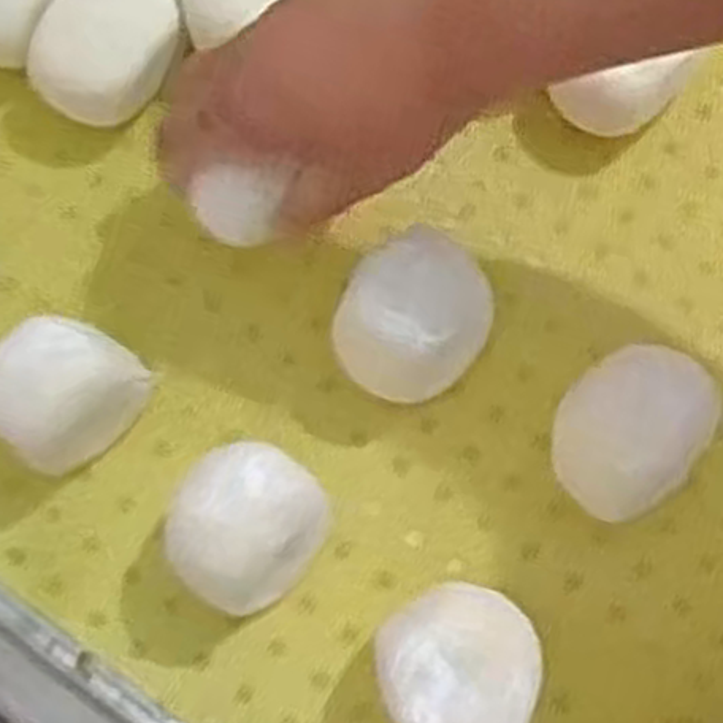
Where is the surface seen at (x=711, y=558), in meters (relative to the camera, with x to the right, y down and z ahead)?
(0.135, 0.076, 0.476)

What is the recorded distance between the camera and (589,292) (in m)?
0.51

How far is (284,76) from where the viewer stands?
429 millimetres

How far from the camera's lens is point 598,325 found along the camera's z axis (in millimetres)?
509

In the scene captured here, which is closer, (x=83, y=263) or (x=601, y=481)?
(x=601, y=481)

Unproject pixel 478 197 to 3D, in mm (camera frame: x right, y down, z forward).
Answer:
(50, -71, 522)

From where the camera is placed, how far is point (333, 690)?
0.47 metres

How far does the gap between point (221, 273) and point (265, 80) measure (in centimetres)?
10.8

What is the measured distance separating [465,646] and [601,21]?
0.21 m

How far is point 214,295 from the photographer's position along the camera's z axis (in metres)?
0.51

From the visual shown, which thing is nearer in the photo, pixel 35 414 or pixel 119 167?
pixel 35 414

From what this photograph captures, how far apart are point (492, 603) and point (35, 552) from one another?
7.03 inches

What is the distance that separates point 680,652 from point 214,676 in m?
0.18

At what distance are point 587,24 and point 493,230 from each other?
0.581 ft

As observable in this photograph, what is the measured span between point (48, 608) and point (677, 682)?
0.24 metres

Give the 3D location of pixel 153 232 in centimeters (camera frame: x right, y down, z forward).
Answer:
(-8.9, -5.6, 52.1)

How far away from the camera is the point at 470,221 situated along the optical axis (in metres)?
0.52

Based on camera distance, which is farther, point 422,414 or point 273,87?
point 422,414

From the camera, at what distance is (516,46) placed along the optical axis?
357mm

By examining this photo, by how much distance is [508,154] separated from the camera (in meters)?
0.53

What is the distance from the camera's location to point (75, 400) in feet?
1.47
